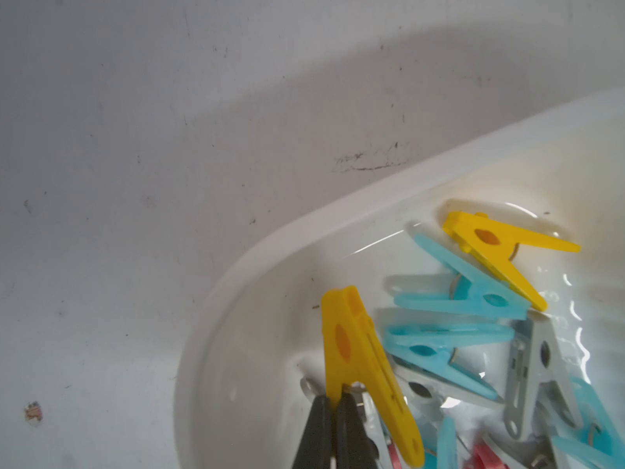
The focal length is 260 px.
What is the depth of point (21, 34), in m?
0.112
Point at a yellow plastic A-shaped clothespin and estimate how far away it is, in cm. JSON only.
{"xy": [486, 238], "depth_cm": 11.2}
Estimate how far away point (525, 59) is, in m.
0.113
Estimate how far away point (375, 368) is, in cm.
9.2
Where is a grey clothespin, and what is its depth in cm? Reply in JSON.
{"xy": [536, 365], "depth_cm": 11.7}
